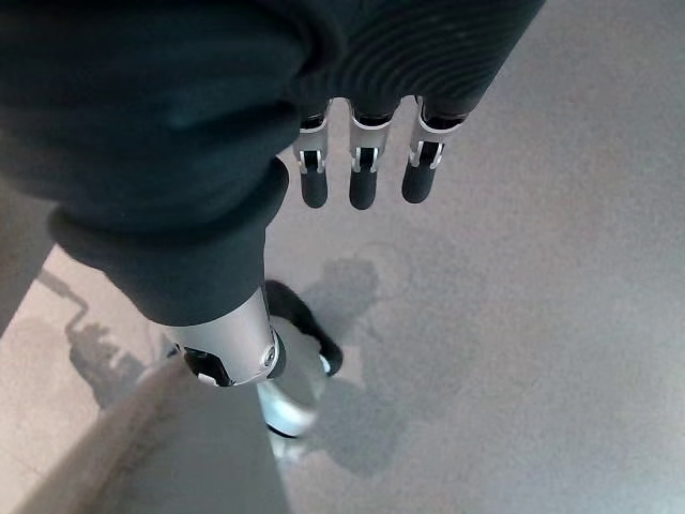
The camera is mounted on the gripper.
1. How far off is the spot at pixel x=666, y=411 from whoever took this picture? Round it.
51 cm
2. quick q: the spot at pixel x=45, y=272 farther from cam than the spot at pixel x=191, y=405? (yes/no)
yes
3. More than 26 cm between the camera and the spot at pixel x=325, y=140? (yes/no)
no
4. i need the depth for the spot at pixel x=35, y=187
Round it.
6 cm
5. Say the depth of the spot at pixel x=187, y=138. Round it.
5 cm
